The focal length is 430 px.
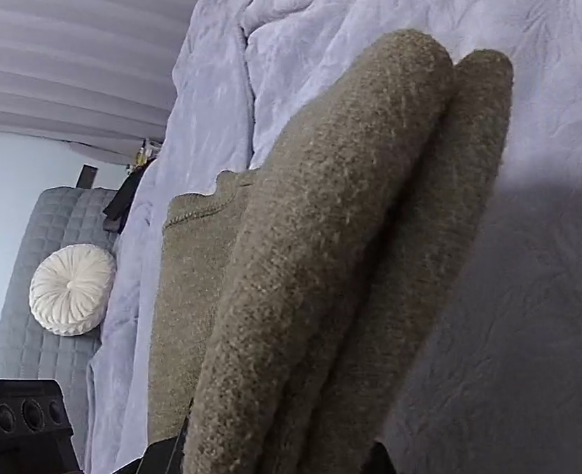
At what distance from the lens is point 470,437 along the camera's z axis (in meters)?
0.17

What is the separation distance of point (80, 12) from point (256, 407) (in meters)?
2.00

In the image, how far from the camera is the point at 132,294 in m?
1.23

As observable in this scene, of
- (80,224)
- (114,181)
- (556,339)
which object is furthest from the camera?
(114,181)

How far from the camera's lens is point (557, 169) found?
6.77 inches

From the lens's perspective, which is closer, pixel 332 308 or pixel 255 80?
pixel 332 308

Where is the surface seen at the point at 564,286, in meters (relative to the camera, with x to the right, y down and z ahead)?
(0.116, 0.016, 0.155)

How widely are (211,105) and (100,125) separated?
154.6cm

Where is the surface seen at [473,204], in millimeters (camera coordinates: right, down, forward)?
(29, -6, 65)

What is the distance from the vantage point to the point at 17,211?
1827 mm

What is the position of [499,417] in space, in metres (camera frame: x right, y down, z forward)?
(0.094, 0.076, 0.162)

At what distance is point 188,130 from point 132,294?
1.749 feet

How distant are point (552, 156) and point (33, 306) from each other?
163.2cm

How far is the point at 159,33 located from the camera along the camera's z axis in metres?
1.69

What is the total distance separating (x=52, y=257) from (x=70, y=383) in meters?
0.50

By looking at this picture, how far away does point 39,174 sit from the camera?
6.601ft

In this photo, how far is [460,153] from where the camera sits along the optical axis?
6.5 cm

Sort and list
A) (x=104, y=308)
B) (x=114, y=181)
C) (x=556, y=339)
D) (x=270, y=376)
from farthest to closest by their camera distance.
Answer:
1. (x=114, y=181)
2. (x=104, y=308)
3. (x=556, y=339)
4. (x=270, y=376)

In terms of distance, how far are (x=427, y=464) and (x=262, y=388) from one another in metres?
0.17

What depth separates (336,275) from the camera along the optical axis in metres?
0.06

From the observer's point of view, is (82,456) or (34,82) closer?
(82,456)

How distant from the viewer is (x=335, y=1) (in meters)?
0.42

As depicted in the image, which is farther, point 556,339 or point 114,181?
point 114,181
